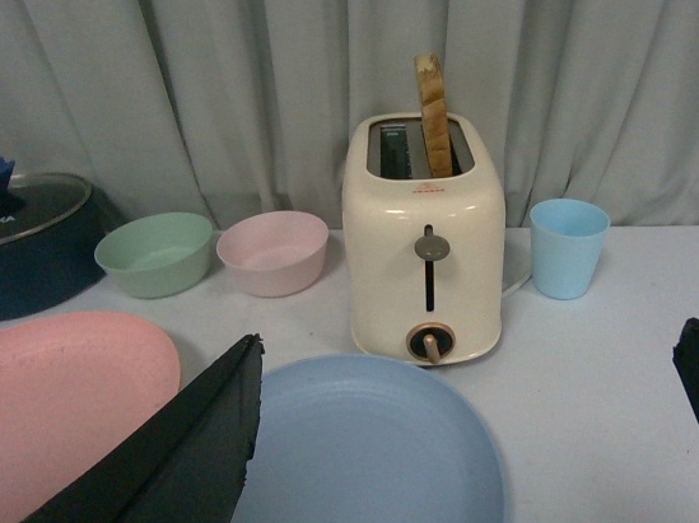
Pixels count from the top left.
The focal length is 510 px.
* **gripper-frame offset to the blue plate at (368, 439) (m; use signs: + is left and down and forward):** +0.038, +0.253, +0.165
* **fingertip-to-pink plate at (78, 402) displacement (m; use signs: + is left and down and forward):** +0.276, +0.260, +0.203
